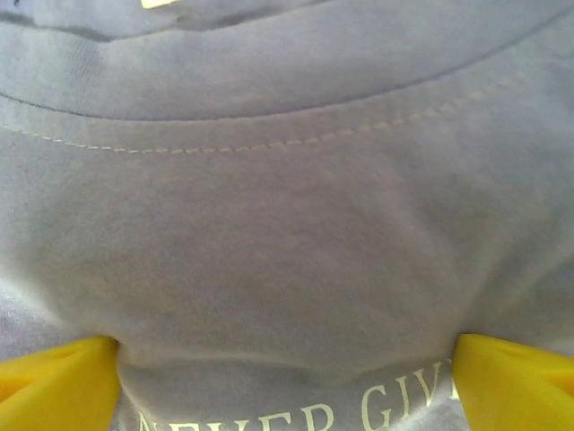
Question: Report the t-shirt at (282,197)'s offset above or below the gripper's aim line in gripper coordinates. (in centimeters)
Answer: The gripper should go 3.9 cm up.

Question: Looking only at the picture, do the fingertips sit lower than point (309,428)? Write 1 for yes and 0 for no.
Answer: 0.

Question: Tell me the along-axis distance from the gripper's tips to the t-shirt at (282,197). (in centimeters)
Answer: 1.4 cm from the fingertips.

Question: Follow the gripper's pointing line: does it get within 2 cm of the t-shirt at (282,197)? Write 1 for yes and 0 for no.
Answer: 0

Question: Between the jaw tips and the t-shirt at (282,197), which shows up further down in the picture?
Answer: In the picture, the jaw tips appear further down.

